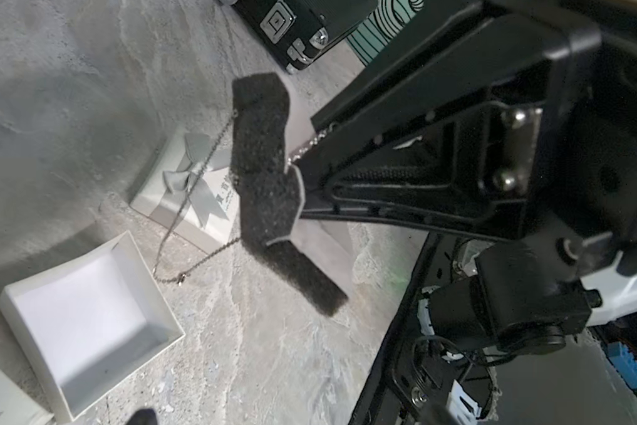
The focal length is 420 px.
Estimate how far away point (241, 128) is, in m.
0.122
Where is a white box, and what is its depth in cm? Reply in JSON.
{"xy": [90, 317], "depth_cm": 25.5}
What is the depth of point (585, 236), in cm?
12.0
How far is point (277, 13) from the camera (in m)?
0.447
